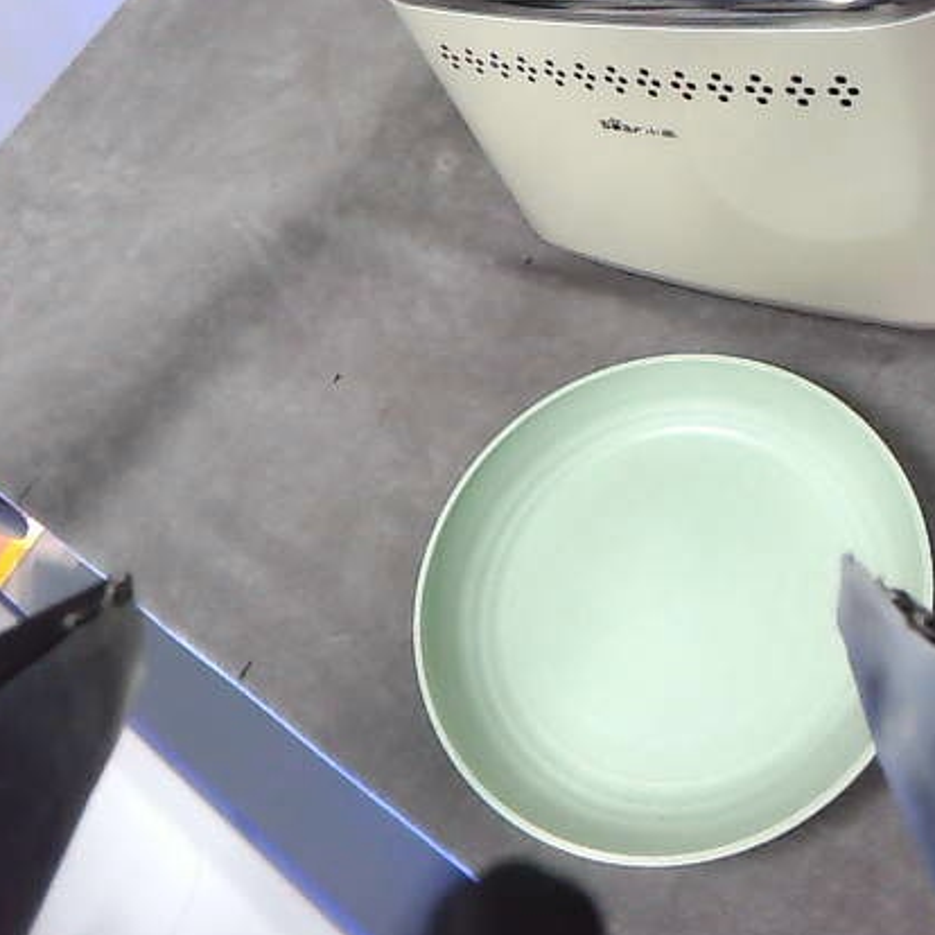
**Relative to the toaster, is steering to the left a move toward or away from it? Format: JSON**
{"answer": "away from"}

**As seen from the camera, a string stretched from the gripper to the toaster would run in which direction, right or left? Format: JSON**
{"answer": "right"}

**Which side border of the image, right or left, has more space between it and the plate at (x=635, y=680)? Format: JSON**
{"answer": "left"}

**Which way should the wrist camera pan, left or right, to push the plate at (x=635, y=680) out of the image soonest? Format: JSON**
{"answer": "left"}

